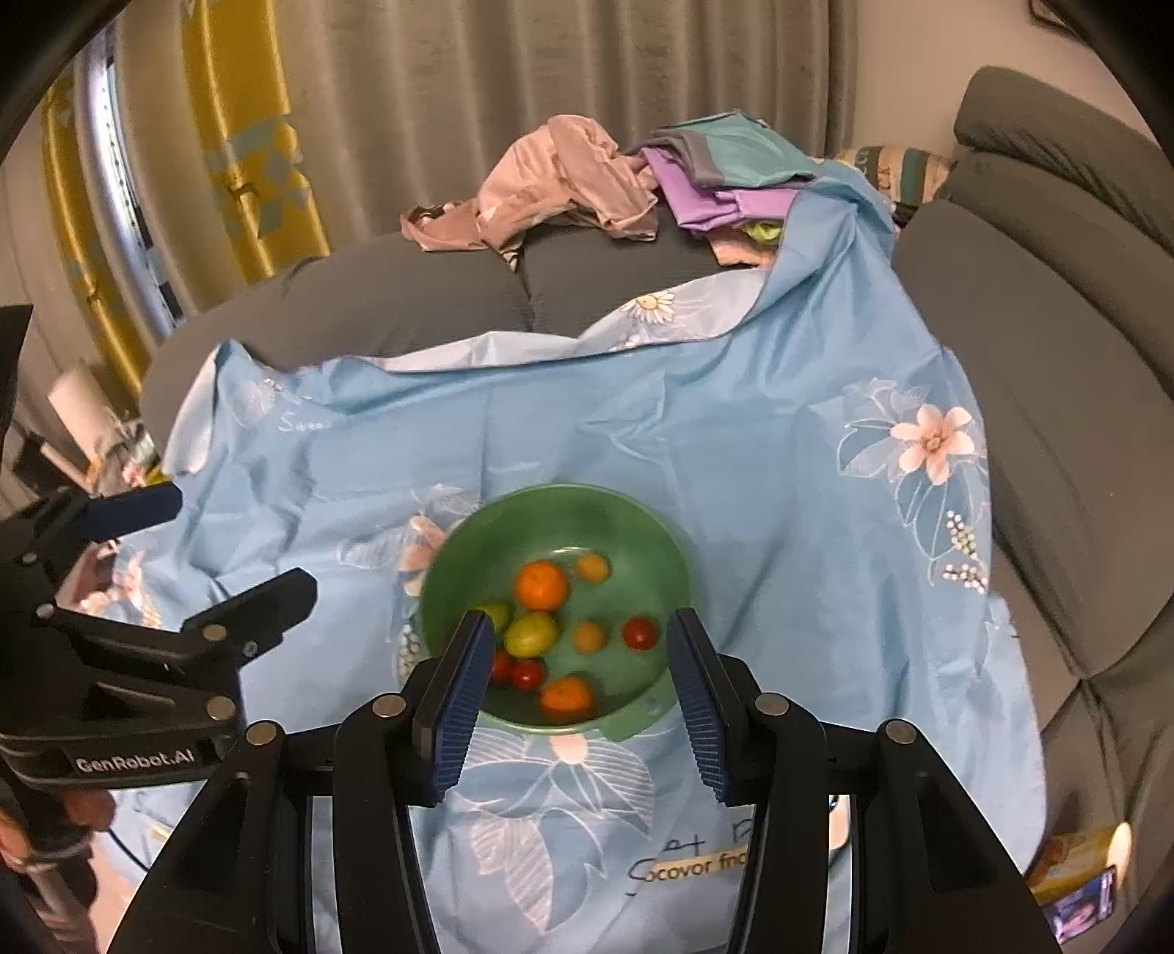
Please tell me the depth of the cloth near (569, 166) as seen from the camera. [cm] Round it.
47
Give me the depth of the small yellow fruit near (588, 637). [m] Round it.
0.35
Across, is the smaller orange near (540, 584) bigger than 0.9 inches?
yep
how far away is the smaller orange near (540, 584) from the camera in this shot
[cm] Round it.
37
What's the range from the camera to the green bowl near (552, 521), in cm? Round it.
40
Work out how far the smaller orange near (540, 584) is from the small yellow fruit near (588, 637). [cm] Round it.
6
